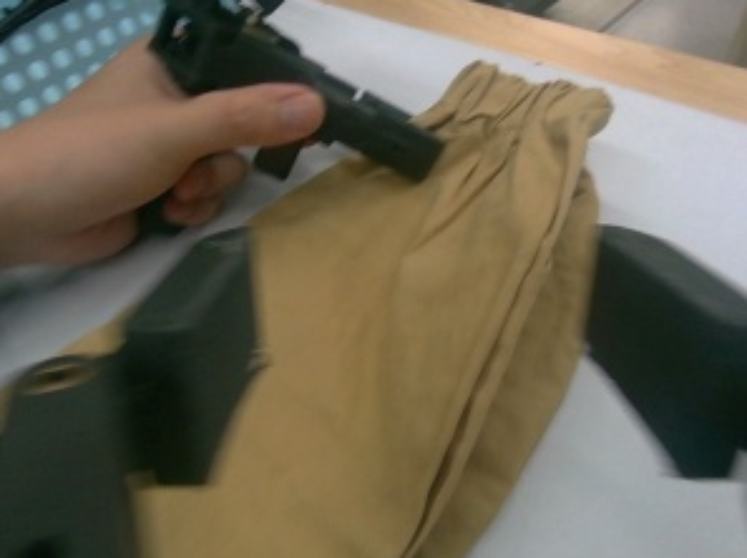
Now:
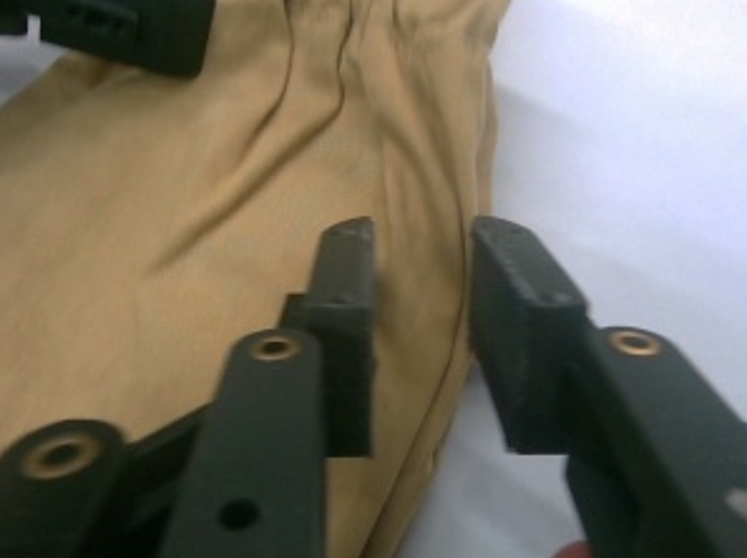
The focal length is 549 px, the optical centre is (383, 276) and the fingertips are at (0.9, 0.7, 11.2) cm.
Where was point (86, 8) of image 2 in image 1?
[392, 142]
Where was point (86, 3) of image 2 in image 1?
[392, 139]
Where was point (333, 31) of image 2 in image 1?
[507, 146]
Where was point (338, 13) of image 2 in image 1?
[511, 137]
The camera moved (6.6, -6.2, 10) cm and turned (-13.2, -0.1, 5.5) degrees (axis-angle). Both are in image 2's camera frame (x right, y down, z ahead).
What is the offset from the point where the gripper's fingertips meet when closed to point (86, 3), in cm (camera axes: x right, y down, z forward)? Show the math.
In image 1: (392, 139)
Lens distortion: small
Without the rotation = (392, 139) rotated by (13.2, 0.1, -5.5) degrees = (373, -6)
Shift in x = 373 - 86 = 287 px
Pixels from centre = 373 - 383 = -10 px
Depth = (focal length × move right - pixels from centre × move ahead) / shift = (549 × 6.6 - (-10) × 10) / 287 = (3623.4 - (-100)) / 287 = 3723.4 / 287 = 13.0 cm
Right of the camera = (x - centre x) × depth / focal length = (86 - 383) × 13.0 / 549 = -7.0 cm
Down from the camera = (y - centre y) × depth / focal length = (3 - 276) × 13.0 / 549 = -6.5 cm
Offset = (right, down, depth) - fingertips = (-7.0, -6.5, 13.0) - (0.9, 0.7, 11.2) = (-7.9, -7.2, 1.8) cm
Is that point where the fingertips would close? no
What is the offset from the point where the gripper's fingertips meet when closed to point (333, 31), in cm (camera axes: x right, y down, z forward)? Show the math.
In image 1: (507, 146)
Lens distortion: small
Without the rotation = (507, 146) rotated by (13.2, 0.1, -5.5) degrees = (499, -11)
Shift in x = 499 - 333 = 166 px
Pixels from centre = 499 - 383 = 116 px
Depth = (focal length × move right - pixels from centre × move ahead) / shift = (549 × 6.6 - 116 × 10) / 166 = (3623.4 - 1160) / 166 = 2463.4 / 166 = 14.8 cm
Right of the camera = (x - centre x) × depth / focal length = (333 - 383) × 14.8 / 549 = -1.3 cm
Down from the camera = (y - centre y) × depth / focal length = (31 - 276) × 14.8 / 549 = -6.6 cm
Offset = (right, down, depth) - fingertips = (-1.3, -6.6, 14.8) - (0.9, 0.7, 11.2) = (-2.2, -7.3, 3.6) cm
Is that point where the fingertips would close? no
